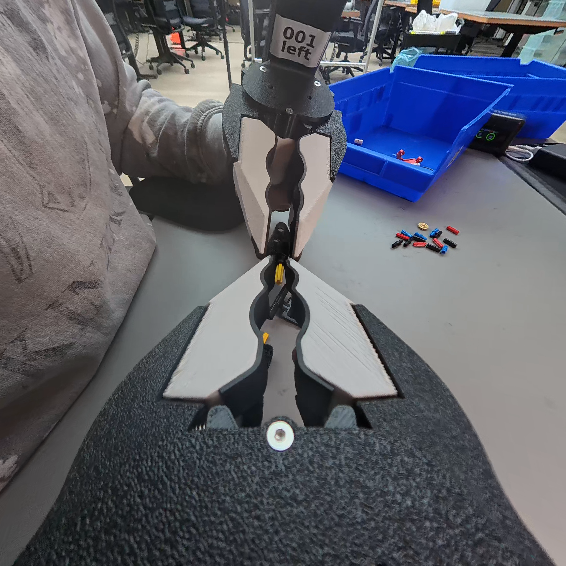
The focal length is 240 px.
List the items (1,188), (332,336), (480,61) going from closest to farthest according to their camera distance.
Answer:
1. (332,336)
2. (1,188)
3. (480,61)

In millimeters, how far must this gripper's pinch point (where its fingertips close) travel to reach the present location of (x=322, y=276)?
115

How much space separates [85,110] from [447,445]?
0.311 meters

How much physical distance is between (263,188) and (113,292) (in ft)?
0.520

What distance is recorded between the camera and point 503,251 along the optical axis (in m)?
0.292

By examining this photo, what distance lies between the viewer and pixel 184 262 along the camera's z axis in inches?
10.50

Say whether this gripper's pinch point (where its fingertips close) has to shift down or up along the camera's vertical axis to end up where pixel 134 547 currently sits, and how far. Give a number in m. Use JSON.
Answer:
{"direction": "down", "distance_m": 0.057}

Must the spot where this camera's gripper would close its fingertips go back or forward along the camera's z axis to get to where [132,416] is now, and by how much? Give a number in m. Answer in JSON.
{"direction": "back", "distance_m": 0.094}

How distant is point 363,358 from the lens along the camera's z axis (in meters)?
0.074

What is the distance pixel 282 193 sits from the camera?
228 millimetres

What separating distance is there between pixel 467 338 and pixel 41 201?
1.125 ft

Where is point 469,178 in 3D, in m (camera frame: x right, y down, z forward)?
(0.320, -0.178, 0.407)

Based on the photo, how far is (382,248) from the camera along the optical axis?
0.952ft

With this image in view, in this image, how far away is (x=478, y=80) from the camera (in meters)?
0.418

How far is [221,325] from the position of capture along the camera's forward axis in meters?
0.086

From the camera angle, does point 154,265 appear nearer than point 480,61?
Yes

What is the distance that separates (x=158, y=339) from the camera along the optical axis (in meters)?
0.208

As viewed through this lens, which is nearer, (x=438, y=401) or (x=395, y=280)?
(x=438, y=401)

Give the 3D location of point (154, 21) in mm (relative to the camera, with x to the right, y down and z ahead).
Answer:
(-1769, -3588, 3264)

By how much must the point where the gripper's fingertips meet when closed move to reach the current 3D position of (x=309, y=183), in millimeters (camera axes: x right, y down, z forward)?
(18, -54, 10)

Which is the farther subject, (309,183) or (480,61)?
(480,61)

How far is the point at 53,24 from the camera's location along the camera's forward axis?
18.3 centimetres

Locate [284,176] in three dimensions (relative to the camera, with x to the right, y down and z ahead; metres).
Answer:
(0.002, -0.096, 0.214)

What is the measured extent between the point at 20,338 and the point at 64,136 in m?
0.141

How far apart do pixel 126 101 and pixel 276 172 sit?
0.257m

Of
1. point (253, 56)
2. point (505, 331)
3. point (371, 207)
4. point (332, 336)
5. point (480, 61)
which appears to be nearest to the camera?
point (332, 336)
